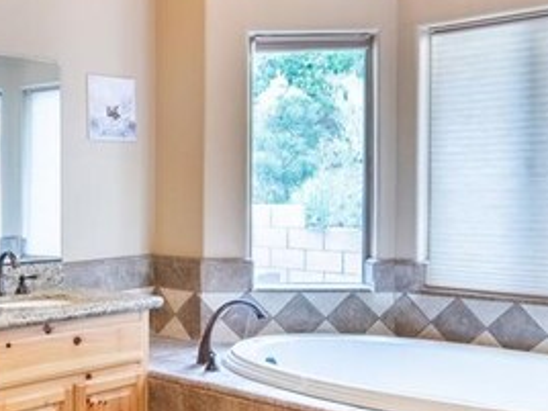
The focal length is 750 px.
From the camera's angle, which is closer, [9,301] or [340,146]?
[9,301]

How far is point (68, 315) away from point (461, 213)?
188 cm

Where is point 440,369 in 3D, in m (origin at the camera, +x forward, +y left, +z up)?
(3.30, -0.67, -0.68)

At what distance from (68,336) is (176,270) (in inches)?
44.3

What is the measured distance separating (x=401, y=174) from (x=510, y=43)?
71cm

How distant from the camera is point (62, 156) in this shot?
10.5 feet

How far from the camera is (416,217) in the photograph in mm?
3597

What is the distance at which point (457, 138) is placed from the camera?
3.56 m

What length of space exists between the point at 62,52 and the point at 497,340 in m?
2.23

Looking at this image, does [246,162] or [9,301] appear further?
[246,162]

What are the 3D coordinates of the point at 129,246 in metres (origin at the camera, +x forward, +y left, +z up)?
(3.53, 0.69, -0.20)

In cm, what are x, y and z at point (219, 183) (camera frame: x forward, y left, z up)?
(353, 26, 11)

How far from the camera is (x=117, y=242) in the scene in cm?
346

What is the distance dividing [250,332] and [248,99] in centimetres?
109

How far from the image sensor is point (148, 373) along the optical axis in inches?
111

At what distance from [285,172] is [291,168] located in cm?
3

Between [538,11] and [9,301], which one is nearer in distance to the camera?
[9,301]

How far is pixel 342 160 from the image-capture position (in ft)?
12.0

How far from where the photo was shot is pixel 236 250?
139 inches

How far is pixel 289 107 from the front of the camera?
3.64m

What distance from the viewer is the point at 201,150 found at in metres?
3.54
